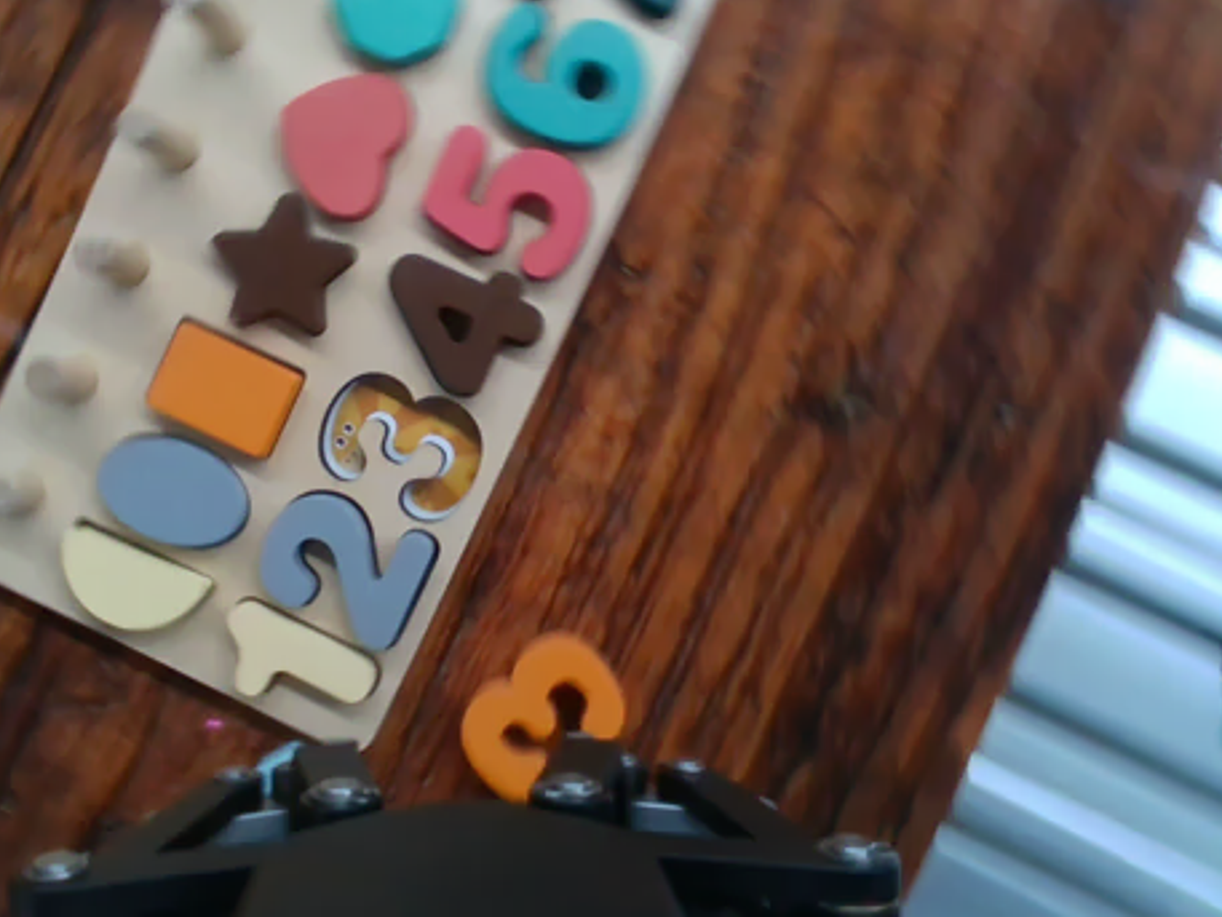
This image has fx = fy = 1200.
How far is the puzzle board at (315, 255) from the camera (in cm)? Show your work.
Actual size ≈ 14.2 cm
Edges: (108, 162), (550, 360)
Apparent size = √((550 − 108)² + (360 − 162)²) = 484 px
Depth = focal length × actual size / apparent size = 1200 × 14.2 / 484 = 35.2 cm
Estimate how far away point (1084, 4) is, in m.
0.35
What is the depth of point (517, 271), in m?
0.35
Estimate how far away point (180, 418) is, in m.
0.35
